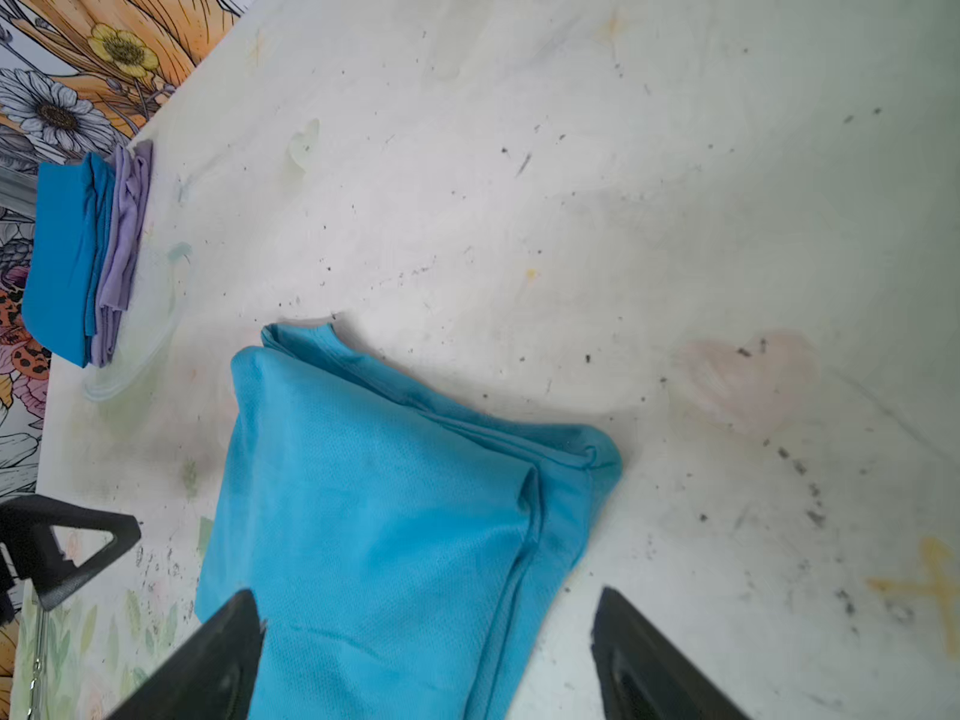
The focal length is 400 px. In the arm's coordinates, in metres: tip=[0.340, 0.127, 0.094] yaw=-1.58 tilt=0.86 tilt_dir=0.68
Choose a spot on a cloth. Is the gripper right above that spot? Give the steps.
Cloth: pixel (407, 513)
Spot straight below the gripper: (538, 545)
Gap right in the picture: about -0.052 m
Gap up in the picture: about 0.009 m
Picture right, in the arm's axes = (cos(yaw), sin(yaw)) = (cos(-1.58), sin(-1.58)) = (-0.009, -1.000)
Picture up, in the arm's axes = (-sin(yaw), cos(yaw)) = (1.000, -0.009)
Move = gap right * picture right + gap up * picture up = -0.052 * (-0.009, -1.000) + 0.009 * (1.000, -0.009) = (0.009, 0.052) m
New position = tip + move = (0.340, 0.127) + (0.009, 0.052) = (0.349, 0.179) m
Distance to move = sqrt(0.009^2 + 0.052^2) = 0.053 m
Lined up (within 0.02 m)? 0.053 >= 0.02, so no
